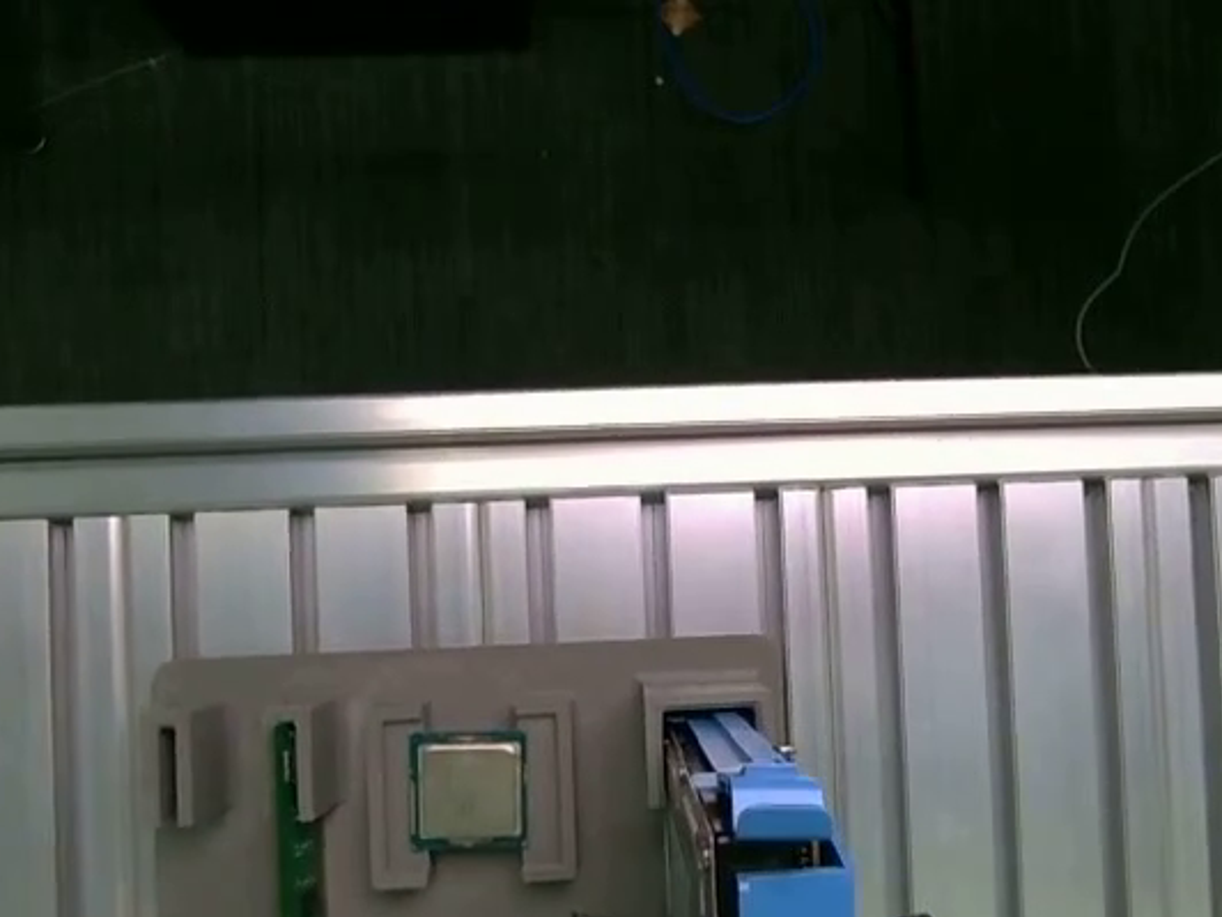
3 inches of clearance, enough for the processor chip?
Yep
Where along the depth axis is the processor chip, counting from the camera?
About 11.3 inches
